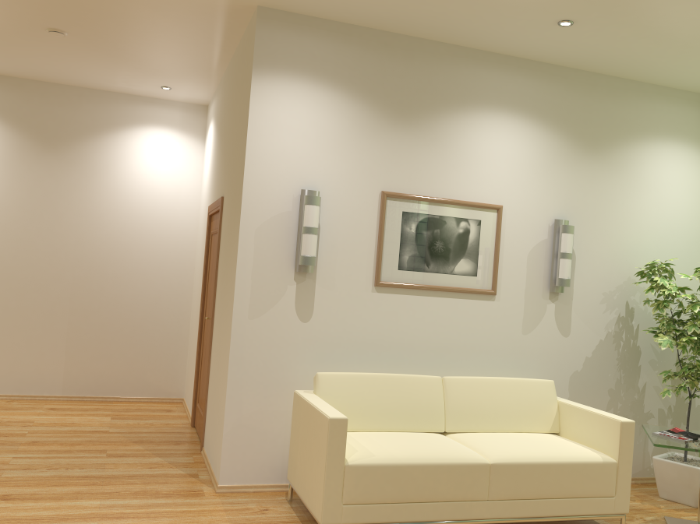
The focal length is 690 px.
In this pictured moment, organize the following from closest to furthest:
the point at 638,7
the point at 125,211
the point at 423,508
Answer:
the point at 423,508 < the point at 638,7 < the point at 125,211

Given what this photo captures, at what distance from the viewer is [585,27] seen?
471 cm

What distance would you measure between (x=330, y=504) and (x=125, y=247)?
4.65 m

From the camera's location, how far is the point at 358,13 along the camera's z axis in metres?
4.78

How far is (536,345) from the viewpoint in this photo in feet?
17.9

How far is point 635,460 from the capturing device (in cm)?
573

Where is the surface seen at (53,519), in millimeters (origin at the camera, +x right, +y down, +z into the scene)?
(-1710, 1488, 3991)

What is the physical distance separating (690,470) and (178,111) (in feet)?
20.0

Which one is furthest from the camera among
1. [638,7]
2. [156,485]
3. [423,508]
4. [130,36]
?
[130,36]

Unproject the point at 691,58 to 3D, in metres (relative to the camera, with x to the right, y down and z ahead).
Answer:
(2.53, -1.51, 5.11)

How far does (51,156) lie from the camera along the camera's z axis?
7.34 meters

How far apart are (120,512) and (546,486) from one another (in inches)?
103

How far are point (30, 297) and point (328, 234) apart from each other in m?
4.00

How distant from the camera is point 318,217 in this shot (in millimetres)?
4782

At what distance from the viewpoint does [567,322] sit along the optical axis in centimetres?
553

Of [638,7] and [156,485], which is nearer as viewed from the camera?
[638,7]

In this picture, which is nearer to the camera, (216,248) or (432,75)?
(432,75)

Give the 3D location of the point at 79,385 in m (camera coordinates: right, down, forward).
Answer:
(-2.89, 1.33, 7.42)

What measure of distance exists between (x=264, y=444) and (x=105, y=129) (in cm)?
434

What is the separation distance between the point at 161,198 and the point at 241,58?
2.74 meters

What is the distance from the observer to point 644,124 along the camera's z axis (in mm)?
5760

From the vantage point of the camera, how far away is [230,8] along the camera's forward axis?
4.89m

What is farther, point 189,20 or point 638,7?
point 189,20
